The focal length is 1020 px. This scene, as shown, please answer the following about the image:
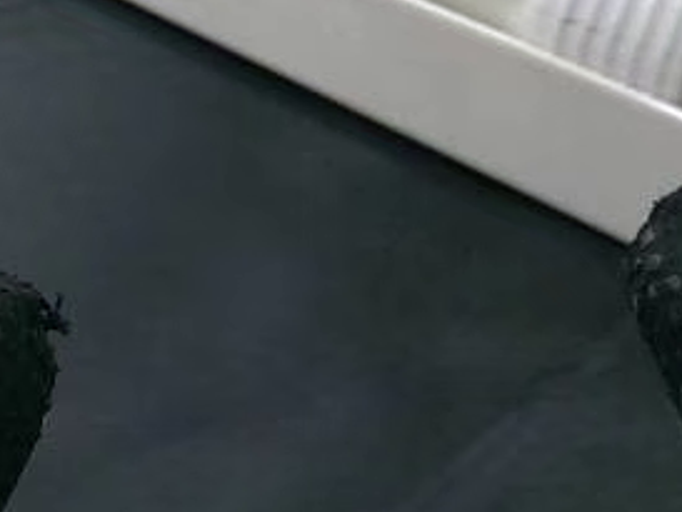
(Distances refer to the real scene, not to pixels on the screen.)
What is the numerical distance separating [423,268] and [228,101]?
0.229ft

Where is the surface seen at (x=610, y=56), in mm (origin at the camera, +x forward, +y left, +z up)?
(212, -56, 42)

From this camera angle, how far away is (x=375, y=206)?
0.738 feet

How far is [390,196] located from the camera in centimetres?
22.8

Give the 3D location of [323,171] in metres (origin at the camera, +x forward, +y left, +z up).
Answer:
(0.232, 0.004, 0.020)

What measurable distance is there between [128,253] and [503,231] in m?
0.081

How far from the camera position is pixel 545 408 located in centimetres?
18.9

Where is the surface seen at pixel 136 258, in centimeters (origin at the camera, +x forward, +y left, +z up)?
(20.5, 4.2, 0.0)

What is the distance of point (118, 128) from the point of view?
235 mm

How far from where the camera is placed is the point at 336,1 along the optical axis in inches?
9.43

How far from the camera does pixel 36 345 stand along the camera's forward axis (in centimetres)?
9.4

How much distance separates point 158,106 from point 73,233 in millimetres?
49

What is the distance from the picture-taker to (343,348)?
19.4 cm

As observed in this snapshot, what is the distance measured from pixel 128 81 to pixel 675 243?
0.181m

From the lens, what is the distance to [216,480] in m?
0.168

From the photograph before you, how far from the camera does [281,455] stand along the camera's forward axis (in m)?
0.174

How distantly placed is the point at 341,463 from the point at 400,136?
98 mm

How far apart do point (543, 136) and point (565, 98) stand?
10mm
